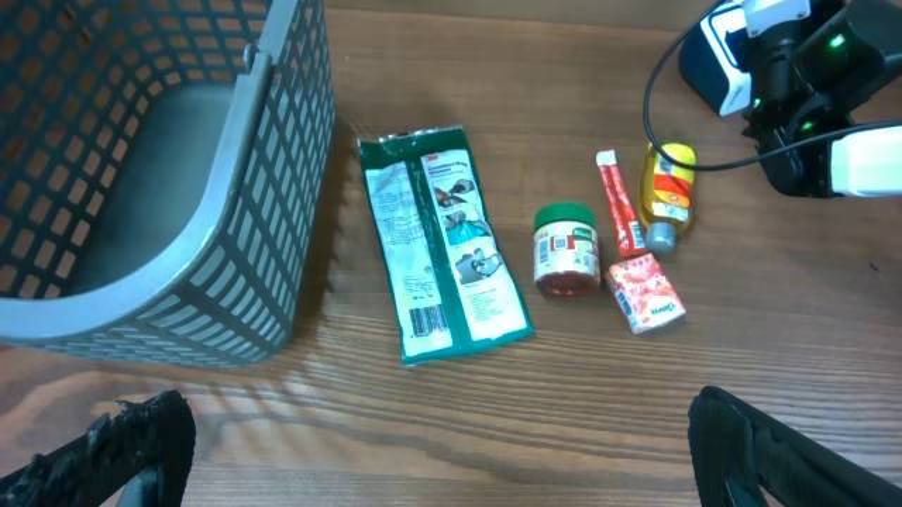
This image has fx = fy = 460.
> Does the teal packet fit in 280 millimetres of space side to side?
Yep
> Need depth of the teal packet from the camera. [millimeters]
The teal packet lies at roughly 488 millimetres from the camera.
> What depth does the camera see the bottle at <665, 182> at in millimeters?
The image puts the bottle at <665, 182> at a depth of 527 millimetres.
